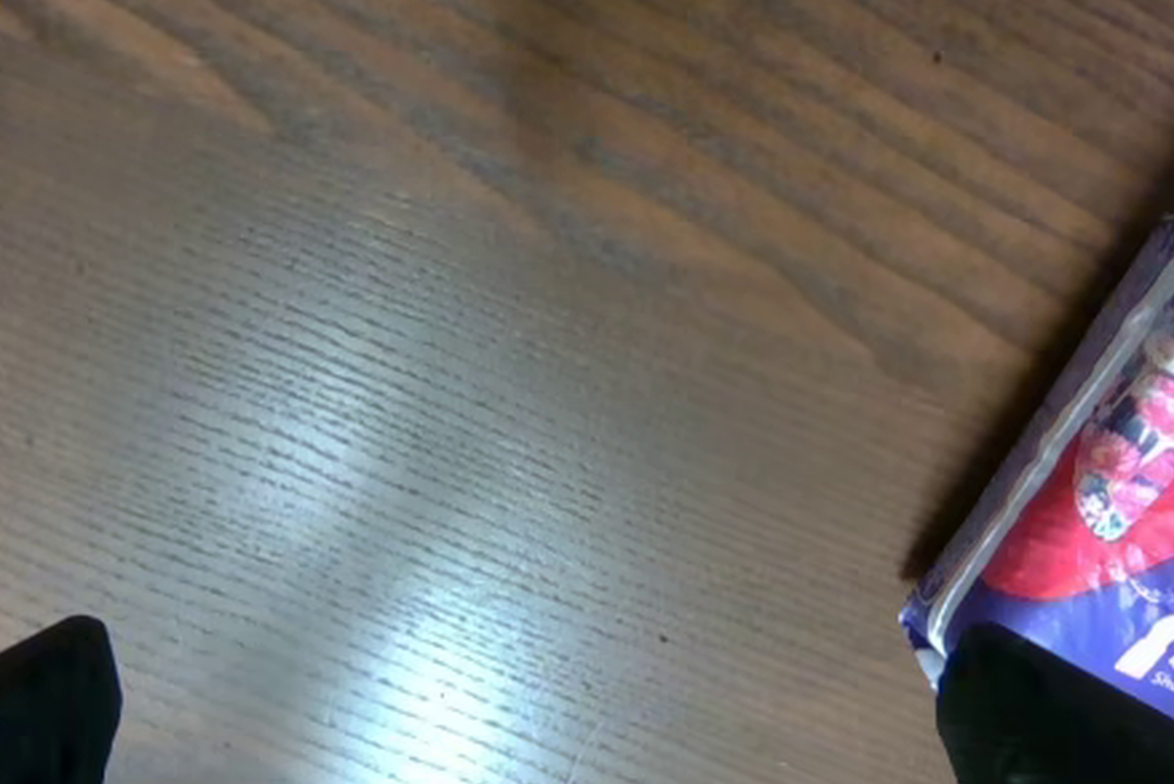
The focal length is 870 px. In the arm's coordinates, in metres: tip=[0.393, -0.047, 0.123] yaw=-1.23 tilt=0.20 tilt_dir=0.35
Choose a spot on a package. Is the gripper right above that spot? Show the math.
Package: at (1161, 547)
Going straight down, the gripper lands at: (520, 361)
Gap right in the picture ≈ 0.132 m
Gap up in the picture ≈ -0.023 m
Picture right, in the arm's axes = (cos(yaw), sin(yaw)) = (cos(-1.23), sin(-1.23)) = (0.334, -0.942)
Picture up, in the arm's axes = (-sin(yaw), cos(yaw)) = (0.942, 0.334)
Move = gap right · picture right + gap up · picture up = 0.132 · (0.334, -0.942) + (-0.023) · (0.942, 0.334) = (0.022, -0.132) m
New position = tip + move = (0.393, -0.047) + (0.022, -0.132) = (0.415, -0.179) m
Distance to move = √(0.022² + (-0.132)²) = 0.134 m
Lined up (within 0.02 m)? 0.134 ≥ 0.02, so no
